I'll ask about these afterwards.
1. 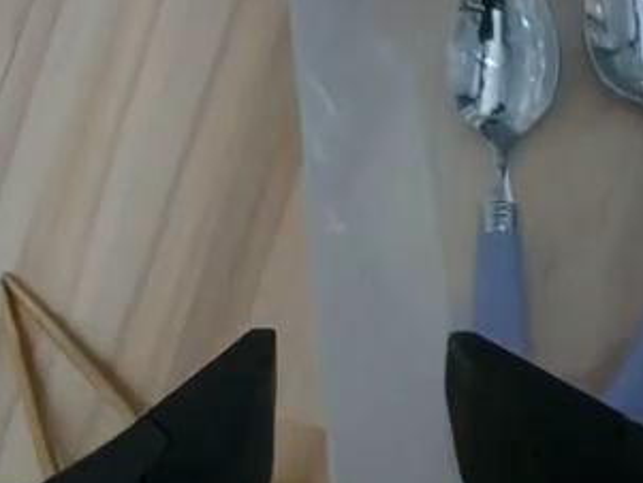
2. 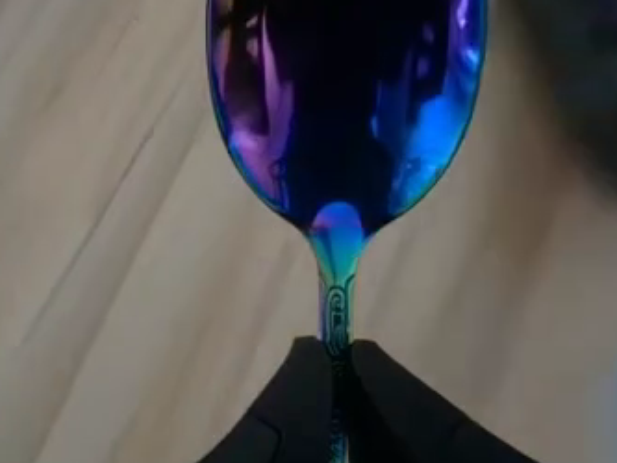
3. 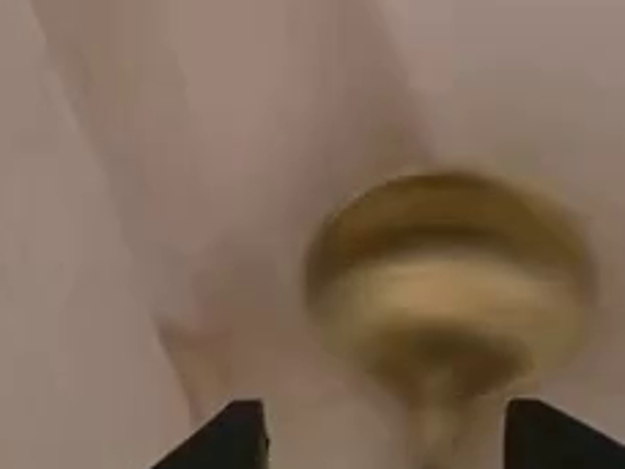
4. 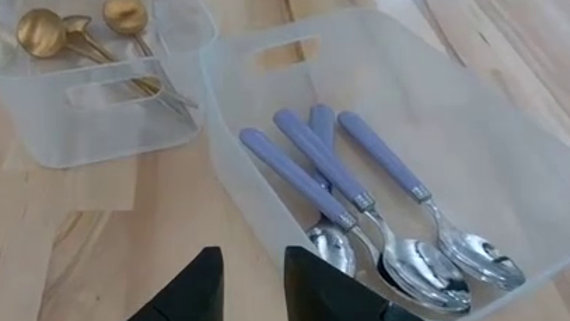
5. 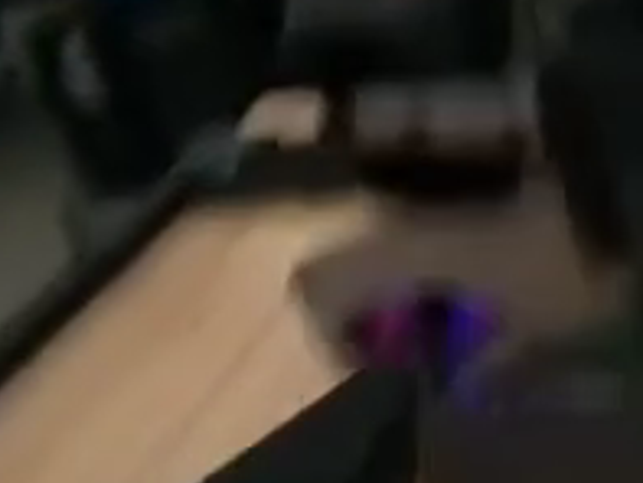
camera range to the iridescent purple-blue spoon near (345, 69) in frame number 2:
9 cm
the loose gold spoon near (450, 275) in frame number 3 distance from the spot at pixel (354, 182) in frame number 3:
2 cm
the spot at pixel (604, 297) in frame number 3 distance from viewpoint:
13 cm
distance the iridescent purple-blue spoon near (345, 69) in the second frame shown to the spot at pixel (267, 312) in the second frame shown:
12 cm
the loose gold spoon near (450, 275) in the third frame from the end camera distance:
13 cm
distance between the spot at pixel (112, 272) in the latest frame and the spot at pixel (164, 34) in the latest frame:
240 cm
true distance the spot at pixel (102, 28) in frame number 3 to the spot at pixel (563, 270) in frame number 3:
8 cm
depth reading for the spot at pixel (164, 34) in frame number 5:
297 cm
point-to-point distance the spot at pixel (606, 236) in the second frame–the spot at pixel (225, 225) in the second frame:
14 cm
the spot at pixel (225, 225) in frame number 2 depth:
21 cm
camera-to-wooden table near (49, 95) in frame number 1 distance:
29 cm
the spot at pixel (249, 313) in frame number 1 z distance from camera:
24 cm
